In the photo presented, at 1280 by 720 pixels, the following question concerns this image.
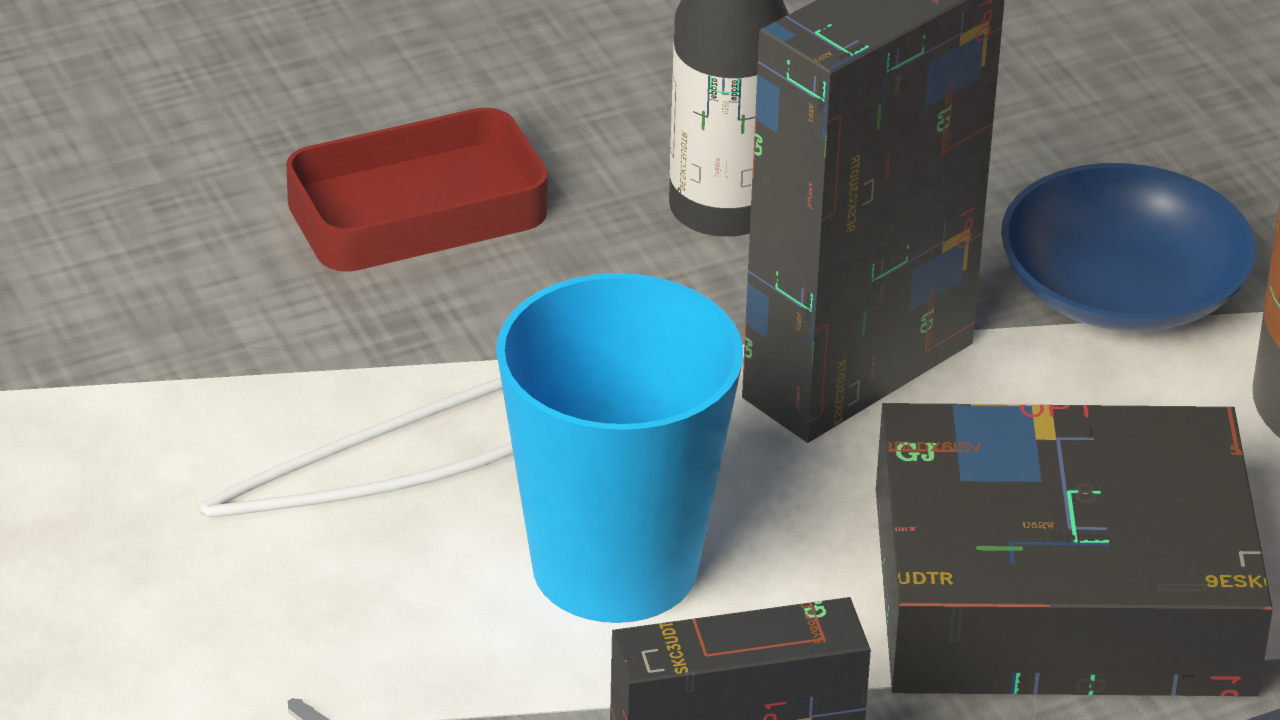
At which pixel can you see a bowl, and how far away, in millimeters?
(1128, 246), 1690 millimeters

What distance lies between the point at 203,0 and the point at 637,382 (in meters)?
0.39

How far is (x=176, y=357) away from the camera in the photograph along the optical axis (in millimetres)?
1629

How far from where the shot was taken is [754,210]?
155.3 centimetres

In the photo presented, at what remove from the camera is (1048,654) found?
1.47 meters

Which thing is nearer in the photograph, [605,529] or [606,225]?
[605,529]

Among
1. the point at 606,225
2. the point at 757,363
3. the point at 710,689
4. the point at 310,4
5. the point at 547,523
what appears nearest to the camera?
the point at 710,689

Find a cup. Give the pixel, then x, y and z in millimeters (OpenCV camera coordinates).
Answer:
(617, 480), at (-8, 43, 1455)

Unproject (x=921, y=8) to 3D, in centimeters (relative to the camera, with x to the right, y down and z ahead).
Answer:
(10.4, -13.0, 151.4)

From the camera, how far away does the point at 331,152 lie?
1.71 meters

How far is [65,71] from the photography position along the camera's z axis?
177.8cm

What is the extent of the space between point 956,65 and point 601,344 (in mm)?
171

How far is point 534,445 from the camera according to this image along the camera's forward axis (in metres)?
1.46

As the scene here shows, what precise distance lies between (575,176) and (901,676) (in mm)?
336

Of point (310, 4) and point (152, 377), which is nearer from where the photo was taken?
point (152, 377)

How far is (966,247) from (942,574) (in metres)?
0.18

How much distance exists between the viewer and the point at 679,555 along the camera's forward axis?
1499mm

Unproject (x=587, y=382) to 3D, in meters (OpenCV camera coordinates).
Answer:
(-0.020, 0.008, 1.524)

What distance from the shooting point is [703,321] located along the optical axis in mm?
1496
